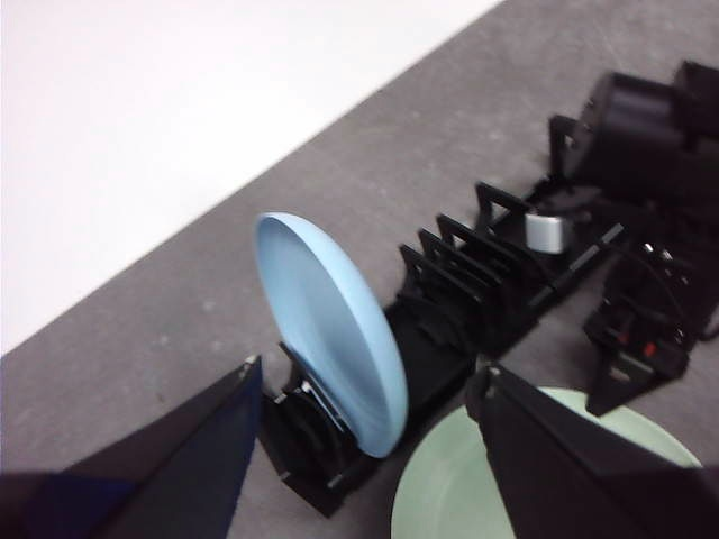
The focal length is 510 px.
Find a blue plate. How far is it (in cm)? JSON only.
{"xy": [330, 319], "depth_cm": 42.6}
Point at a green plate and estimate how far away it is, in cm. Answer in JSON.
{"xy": [447, 496], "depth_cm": 38.5}
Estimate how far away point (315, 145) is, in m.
0.797
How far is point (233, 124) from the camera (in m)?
0.744
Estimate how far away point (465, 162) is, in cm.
63.2
